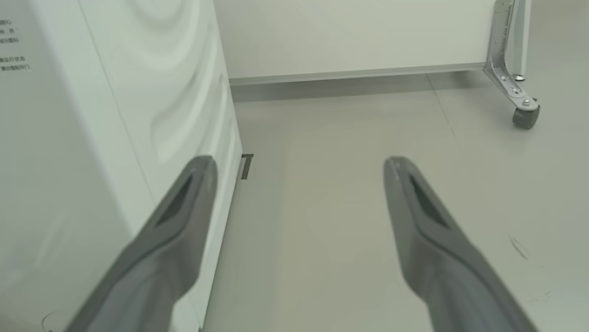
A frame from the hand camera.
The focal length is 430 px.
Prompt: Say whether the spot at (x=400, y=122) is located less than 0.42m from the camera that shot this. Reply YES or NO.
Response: NO

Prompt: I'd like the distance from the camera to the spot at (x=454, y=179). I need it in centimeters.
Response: approx. 83.8cm

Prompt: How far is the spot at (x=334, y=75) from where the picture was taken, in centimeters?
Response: approx. 109.5cm

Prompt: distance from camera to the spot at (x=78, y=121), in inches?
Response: approx. 12.8in

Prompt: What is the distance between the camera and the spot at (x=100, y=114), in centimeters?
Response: approx. 34.9cm

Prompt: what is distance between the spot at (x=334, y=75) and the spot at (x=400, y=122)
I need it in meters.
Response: approx. 0.210m

